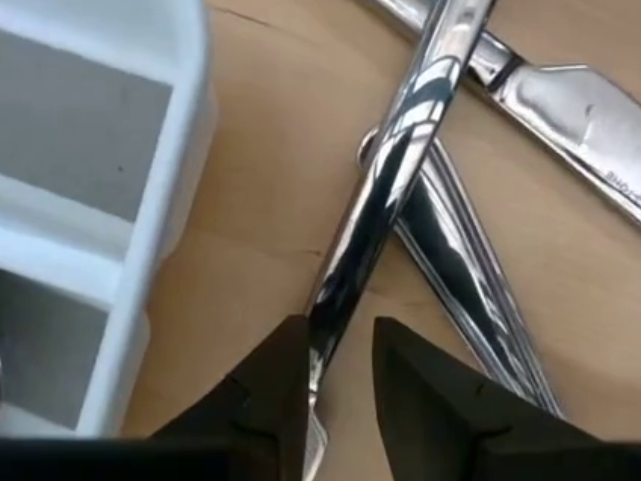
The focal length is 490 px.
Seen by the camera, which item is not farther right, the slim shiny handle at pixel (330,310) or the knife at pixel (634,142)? the slim shiny handle
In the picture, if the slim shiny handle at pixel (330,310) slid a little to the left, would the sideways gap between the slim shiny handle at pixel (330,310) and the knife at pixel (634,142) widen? yes
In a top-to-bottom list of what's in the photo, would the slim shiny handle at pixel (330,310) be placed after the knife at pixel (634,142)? yes
